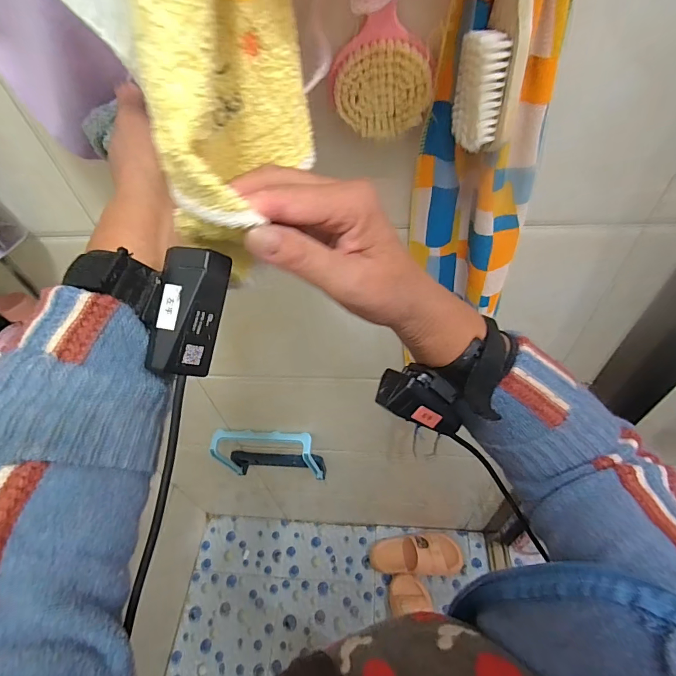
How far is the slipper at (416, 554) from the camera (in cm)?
124.4
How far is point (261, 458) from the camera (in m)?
0.887
